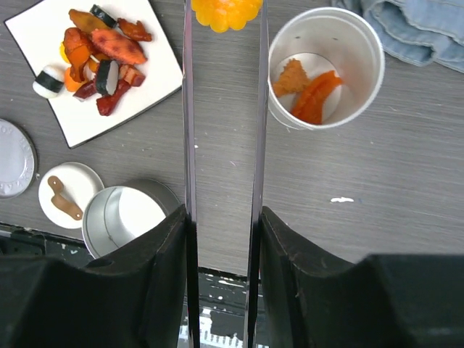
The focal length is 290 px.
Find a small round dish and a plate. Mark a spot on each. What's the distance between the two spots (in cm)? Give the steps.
Small round dish: pixel (18, 157), depth ≈ 47.8 cm
Plate: pixel (38, 29), depth ≈ 42.8 cm
Difference in the image plane ≈ 20.3 cm
Depth difference = 47.8 - 42.8 = 5.0 cm
Straight-line distance = sqrt(difference in the image plane^2 + depth difference^2) = sqrt(20.3^2 + 5.0^2) = 20.9 cm
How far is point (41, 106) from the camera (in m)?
0.460
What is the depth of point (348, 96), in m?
0.368
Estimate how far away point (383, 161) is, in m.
0.406
